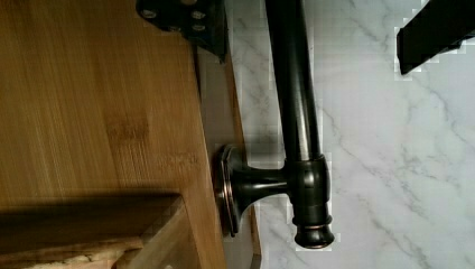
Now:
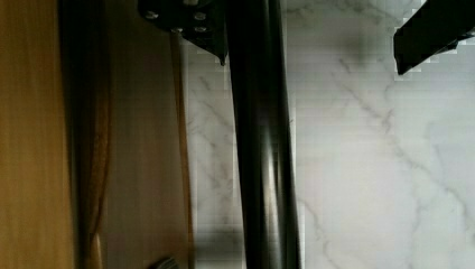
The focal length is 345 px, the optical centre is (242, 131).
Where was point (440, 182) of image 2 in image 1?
[426, 86]
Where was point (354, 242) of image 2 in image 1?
[361, 135]
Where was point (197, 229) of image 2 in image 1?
[245, 134]
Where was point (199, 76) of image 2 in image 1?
[238, 19]
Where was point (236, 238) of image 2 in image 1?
[274, 139]
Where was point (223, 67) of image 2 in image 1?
[256, 10]
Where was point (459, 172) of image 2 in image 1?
[441, 77]
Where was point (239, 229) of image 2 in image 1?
[275, 132]
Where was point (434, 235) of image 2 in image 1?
[421, 126]
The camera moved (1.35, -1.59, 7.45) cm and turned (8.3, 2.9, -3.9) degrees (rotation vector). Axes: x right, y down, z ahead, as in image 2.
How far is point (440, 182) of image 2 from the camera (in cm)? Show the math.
Same point in image 1: (426, 86)
Lens distortion: small
With the camera's turn undone = (426, 86) rotated by (-8.3, -2.9, 3.9) degrees = (404, 148)
Shift in x = 404 - 440 = -36 px
Pixels from centre = 404 - 242 = 162 px
Depth = (focal length * move right - pixels from centre * move ahead) / shift = (345 * 1.35 - 162 * 7.45) / (-36) = (465.75 - 1206.9) / (-36) = -741.15 / (-36) = 20.6 cm
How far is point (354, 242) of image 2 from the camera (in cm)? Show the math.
Same point in image 1: (361, 135)
Lens distortion: small
With the camera's turn undone = (361, 135) rotated by (-8.3, -2.9, 3.9) degrees = (341, 192)
Shift in y = 192 - 242 = -50 px
Pixels from centre = 192 - 131 = 61 px
Depth = (focal length * move down - pixels from centre * move ahead) / shift = (345 * (-1.59) - 61 * 7.45) / (-50) = (-548.55 - 454.45) / (-50) = -1003 / (-50) = 20.1 cm
